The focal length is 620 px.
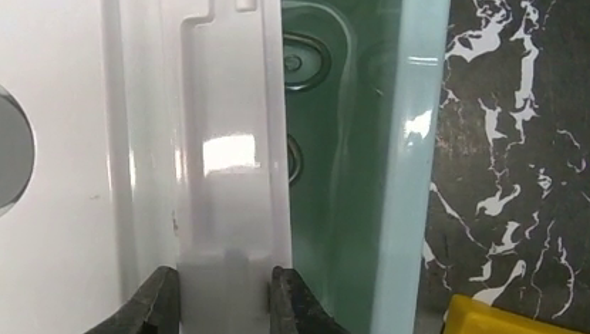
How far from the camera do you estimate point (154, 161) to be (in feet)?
0.505

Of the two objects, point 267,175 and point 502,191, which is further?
point 502,191

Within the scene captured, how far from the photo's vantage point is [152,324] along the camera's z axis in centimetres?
10.3

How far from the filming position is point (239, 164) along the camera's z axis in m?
0.149

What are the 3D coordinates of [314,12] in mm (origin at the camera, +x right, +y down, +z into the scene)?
(8, -65, 266)

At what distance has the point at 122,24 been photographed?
0.155 meters

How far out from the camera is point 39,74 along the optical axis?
0.154m

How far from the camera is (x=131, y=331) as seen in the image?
3.80 inches

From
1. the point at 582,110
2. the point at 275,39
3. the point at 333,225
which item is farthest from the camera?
the point at 582,110

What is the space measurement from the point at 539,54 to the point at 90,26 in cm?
22.4

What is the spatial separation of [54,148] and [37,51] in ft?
0.081

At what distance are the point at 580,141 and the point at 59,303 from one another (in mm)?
253

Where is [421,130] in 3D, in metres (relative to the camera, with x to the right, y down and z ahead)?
(0.032, -0.009, 0.162)

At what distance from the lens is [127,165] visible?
0.157 meters

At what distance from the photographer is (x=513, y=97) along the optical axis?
304 millimetres

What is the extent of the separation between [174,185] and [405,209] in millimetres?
60

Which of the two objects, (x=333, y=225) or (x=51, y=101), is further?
(x=333, y=225)

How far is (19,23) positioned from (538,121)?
24.0 centimetres

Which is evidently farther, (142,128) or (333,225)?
(333,225)

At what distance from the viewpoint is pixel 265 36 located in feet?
0.486

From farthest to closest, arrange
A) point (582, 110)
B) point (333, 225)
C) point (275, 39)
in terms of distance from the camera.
point (582, 110)
point (333, 225)
point (275, 39)

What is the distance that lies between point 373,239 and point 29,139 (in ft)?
0.312

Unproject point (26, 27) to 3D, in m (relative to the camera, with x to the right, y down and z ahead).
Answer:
(-0.068, -0.035, 0.153)
